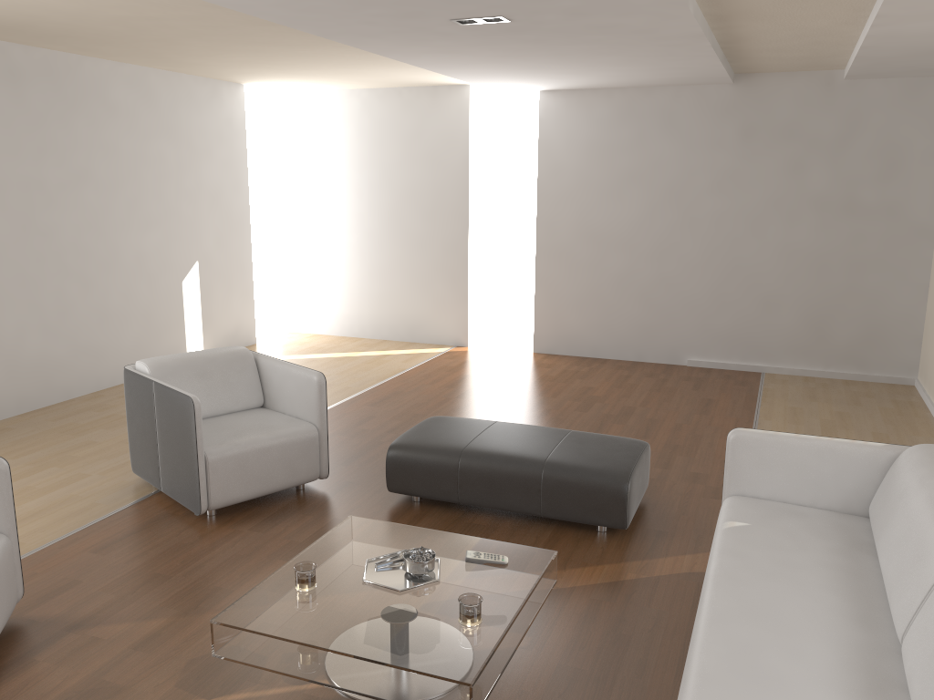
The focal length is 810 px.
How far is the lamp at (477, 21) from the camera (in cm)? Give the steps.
Endpoints: (456, 22), (509, 19)
Real span ≈ 28.1 cm
Span in the image = √((509 - 456)² + (22 - 19)²) = 53 px
Depth = focal length · real span / span in the image = 810 · 28.1 / 53 = 429.5 cm
